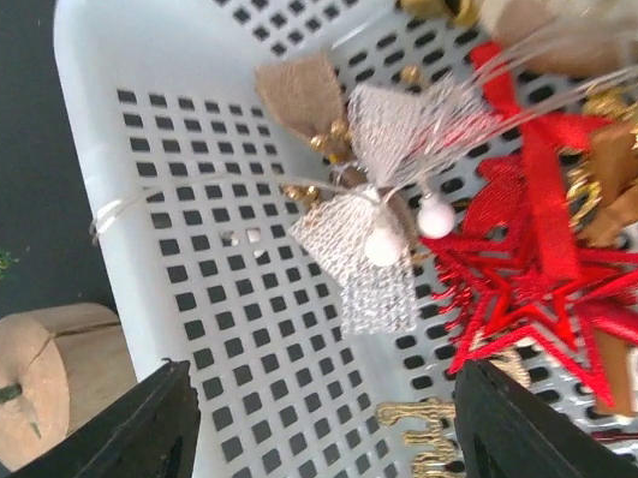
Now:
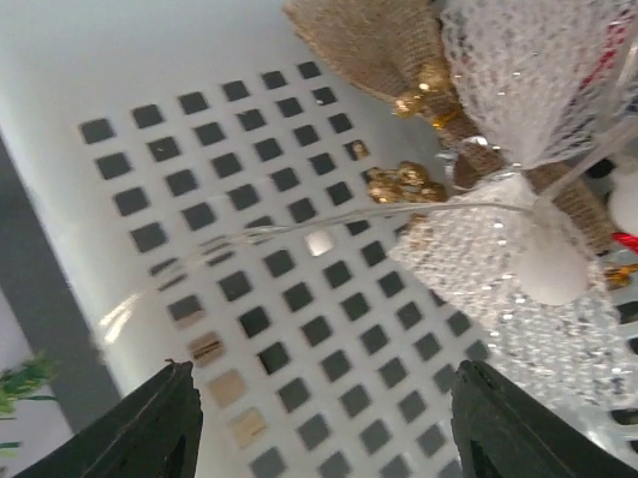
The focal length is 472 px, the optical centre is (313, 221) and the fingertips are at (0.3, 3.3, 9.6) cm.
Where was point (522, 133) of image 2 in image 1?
[379, 166]
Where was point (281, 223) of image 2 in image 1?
[226, 194]
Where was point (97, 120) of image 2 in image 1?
[129, 92]
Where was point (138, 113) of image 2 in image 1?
[153, 97]
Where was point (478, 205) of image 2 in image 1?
[349, 202]
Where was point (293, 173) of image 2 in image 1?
[238, 167]
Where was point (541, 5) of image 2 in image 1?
[398, 103]
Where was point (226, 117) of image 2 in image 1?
[204, 120]
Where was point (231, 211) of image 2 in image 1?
[198, 173]
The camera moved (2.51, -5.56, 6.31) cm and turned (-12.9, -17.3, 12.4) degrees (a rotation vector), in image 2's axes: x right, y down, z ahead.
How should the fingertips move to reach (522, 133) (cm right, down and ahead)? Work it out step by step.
Same point in image 1: (379, 166)
Lens distortion: small
With the camera's turn undone = (379, 166) rotated by (12.9, 17.3, -12.4) degrees = (515, 10)
Shift in y = 10 - 133 = -123 px
Pixels from centre = 10 - 221 = -211 px
Depth = (focal length * move down - pixels from centre * move ahead) / shift = (472 * (-5.56) - (-211) * 6.31) / (-123) = (-2624.32 - (-1331.41)) / (-123) = -1292.91 / (-123) = 10.5 cm
Right of the camera = (x - centre x) * depth / focal length = (522 - 313) * 10.5 / 472 = 4.6 cm
Down from the camera = (y - centre y) * depth / focal length = (133 - 221) * 10.5 / 472 = -2.0 cm
Offset = (right, down, depth) - fingertips = (4.6, -2.0, 10.5) - (0.3, 3.3, 9.6) = (4.3, -5.3, 0.9) cm
If I closed now, would that point be between the fingertips? no
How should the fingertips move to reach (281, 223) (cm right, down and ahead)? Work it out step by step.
Same point in image 1: (226, 194)
Lens distortion: small
With the camera's turn undone = (226, 194) rotated by (12.9, 17.3, -12.4) degrees = (353, 90)
Shift in y = 90 - 223 = -133 px
Pixels from centre = 90 - 221 = -131 px
Depth = (focal length * move down - pixels from centre * move ahead) / shift = (472 * (-5.56) - (-131) * 6.31) / (-133) = (-2624.32 - (-826.61)) / (-133) = -1797.71 / (-133) = 13.5 cm
Right of the camera = (x - centre x) * depth / focal length = (281 - 313) * 13.5 / 472 = -0.9 cm
Down from the camera = (y - centre y) * depth / focal length = (223 - 221) * 13.5 / 472 = 0.1 cm
Offset = (right, down, depth) - fingertips = (-0.9, 0.1, 13.5) - (0.3, 3.3, 9.6) = (-1.2, -3.2, 3.9) cm
If I closed now, would that point be between the fingertips? no
